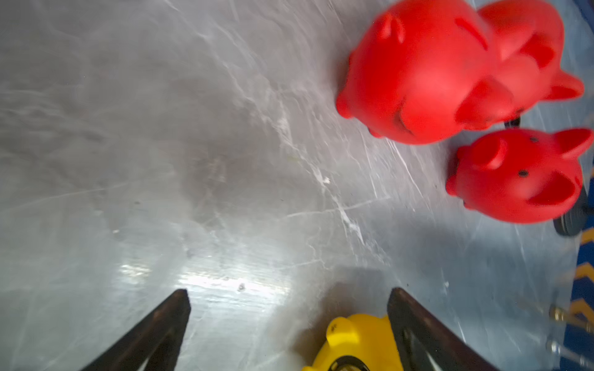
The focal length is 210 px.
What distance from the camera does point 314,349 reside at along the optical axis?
0.22m

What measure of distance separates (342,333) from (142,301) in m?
0.17

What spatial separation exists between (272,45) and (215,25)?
0.162 feet

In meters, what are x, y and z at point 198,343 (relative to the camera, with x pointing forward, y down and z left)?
(0.174, 0.125, 0.084)

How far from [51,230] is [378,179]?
28.5cm

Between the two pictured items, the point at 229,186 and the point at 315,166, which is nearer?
the point at 229,186

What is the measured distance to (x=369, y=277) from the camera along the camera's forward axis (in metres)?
0.25

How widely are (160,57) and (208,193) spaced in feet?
0.34

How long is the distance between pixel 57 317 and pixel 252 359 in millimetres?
150

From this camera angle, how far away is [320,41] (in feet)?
0.68

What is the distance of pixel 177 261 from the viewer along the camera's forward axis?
0.541 feet

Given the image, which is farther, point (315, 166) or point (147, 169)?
point (315, 166)

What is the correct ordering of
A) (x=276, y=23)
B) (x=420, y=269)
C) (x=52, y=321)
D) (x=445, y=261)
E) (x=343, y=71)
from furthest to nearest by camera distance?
(x=445, y=261)
(x=420, y=269)
(x=343, y=71)
(x=276, y=23)
(x=52, y=321)

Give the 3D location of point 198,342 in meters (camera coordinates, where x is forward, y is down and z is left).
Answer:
(0.174, 0.124, 0.083)

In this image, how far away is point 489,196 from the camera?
24.7 centimetres

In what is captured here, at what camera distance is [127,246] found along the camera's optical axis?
151mm

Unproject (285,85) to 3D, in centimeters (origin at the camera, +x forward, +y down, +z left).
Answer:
(19.5, -8.8, 1.2)

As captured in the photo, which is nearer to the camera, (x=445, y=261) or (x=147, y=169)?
(x=147, y=169)

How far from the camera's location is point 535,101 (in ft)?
0.69

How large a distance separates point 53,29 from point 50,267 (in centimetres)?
14.7

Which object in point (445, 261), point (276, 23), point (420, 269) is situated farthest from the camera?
point (445, 261)

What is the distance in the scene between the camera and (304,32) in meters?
0.20

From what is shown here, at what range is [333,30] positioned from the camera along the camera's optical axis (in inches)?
8.38
